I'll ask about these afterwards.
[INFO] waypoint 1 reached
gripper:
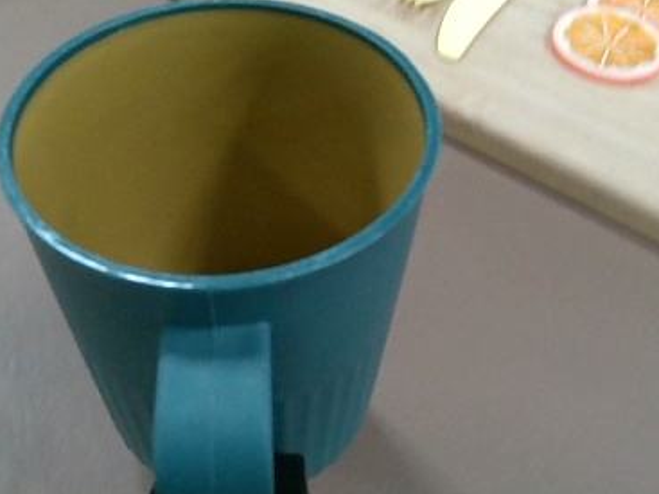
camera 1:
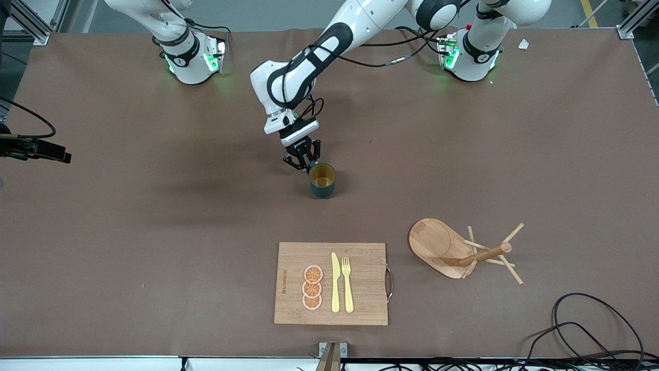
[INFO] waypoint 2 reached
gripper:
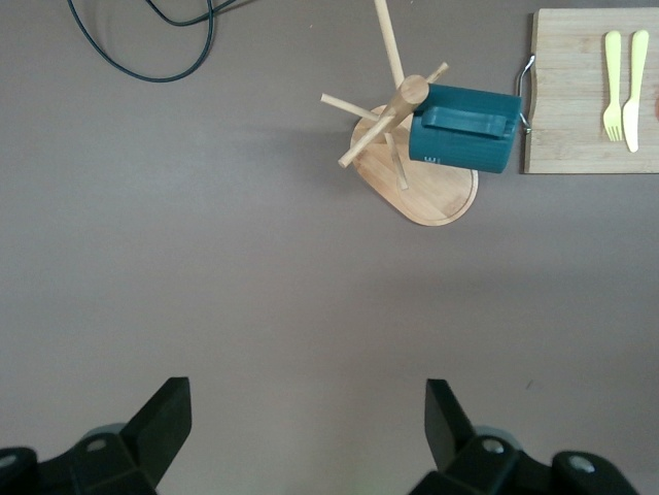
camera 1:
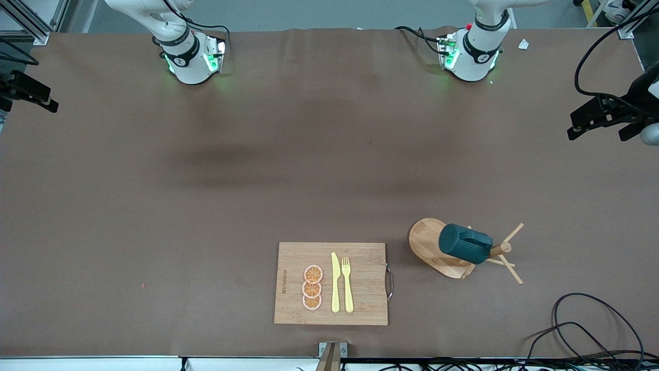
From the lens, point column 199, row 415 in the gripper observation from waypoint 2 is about 691 mm away.
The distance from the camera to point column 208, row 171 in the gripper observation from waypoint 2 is 631 mm.
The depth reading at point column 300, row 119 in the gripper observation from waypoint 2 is 621 mm.
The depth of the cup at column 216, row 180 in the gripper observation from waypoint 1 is 186 mm.
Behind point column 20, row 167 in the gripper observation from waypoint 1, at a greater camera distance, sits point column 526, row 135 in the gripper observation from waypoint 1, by 185 mm.
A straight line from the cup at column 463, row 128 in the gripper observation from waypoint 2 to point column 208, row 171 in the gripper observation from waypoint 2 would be 416 mm long.
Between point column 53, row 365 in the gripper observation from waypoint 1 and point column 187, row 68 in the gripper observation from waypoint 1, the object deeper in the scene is point column 53, row 365 in the gripper observation from waypoint 1.
